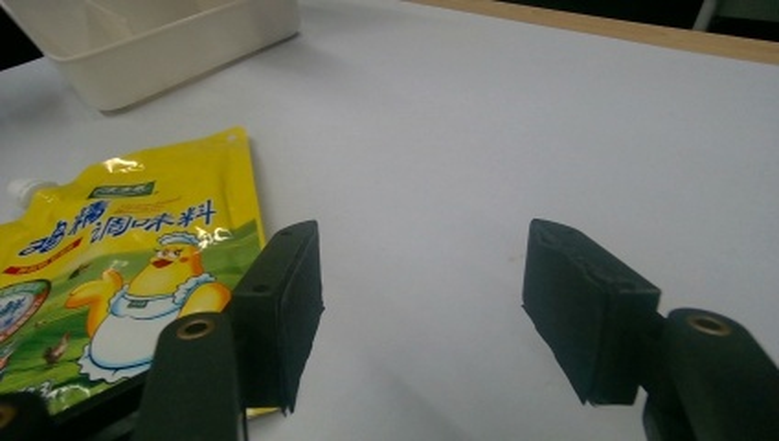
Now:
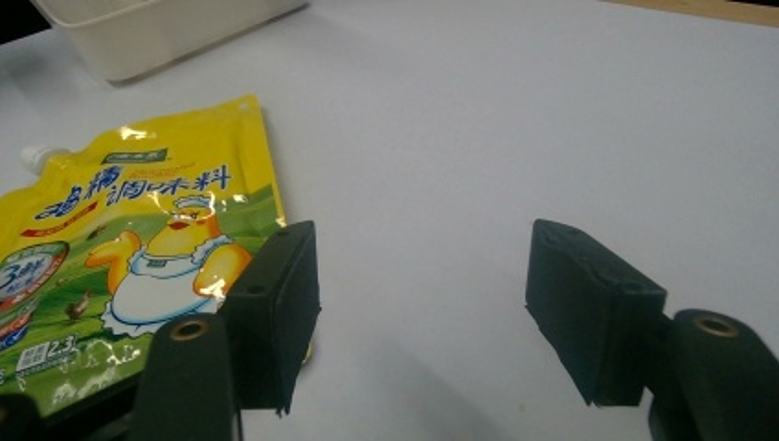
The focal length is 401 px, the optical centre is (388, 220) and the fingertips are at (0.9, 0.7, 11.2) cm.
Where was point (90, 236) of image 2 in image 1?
[72, 274]
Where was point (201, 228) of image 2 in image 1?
[184, 266]
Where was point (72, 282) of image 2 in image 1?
[51, 324]
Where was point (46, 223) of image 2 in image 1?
[30, 259]
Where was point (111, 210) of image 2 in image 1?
[94, 247]
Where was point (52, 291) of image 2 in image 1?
[30, 333]
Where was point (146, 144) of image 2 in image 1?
[133, 177]
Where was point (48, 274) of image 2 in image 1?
[28, 315]
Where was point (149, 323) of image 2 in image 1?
[127, 367]
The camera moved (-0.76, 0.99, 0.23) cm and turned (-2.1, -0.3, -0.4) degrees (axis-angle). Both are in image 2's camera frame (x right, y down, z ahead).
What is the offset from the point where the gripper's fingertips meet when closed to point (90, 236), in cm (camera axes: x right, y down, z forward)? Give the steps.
Same point in image 1: (72, 274)
Lens distortion: small
With the camera's turn undone = (72, 274) rotated by (2.1, 0.3, 0.4) degrees = (76, 257)
Disparity in y = 257 - 236 = 21 px
Pixels from centre = 257 - 220 = 37 px
Depth = (focal length · move down - pixels from centre · move ahead) / disparity = (401 · 0.99 - 37 · 0.23) / 21 = (396.99 - 8.51) / 21 = 388.48 / 21 = 18.5 cm
Right of the camera ≈ -13.9 cm
Down from the camera ≈ 0.8 cm
Offset = (right, down, depth) - fingertips = (-13.9, 0.8, 18.5) - (0.9, 0.7, 11.2) = (-14.8, 0.1, 7.3) cm
Between the fingers? no
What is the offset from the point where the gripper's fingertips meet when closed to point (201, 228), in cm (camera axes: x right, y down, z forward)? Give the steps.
Same point in image 1: (184, 266)
Lens distortion: small
With the camera's turn undone = (184, 266) rotated by (2.1, 0.3, 0.4) degrees = (187, 250)
Disparity in y = 250 - 228 = 22 px
Pixels from centre = 250 - 220 = 30 px
Depth = (focal length · move down - pixels from centre · move ahead) / disparity = (401 · 0.99 - 30 · 0.23) / 22 = (396.99 - 6.9) / 22 = 390.09 / 22 = 17.7 cm
Right of the camera = (x - centre x) · depth / focal length = (201 - 388) · 17.7 / 401 = -8.3 cm
Down from the camera = (y - centre y) · depth / focal length = (228 - 220) · 17.7 / 401 = 0.4 cm
Offset = (right, down, depth) - fingertips = (-8.3, 0.4, 17.7) - (0.9, 0.7, 11.2) = (-9.2, -0.3, 6.5) cm
Between the fingers? no
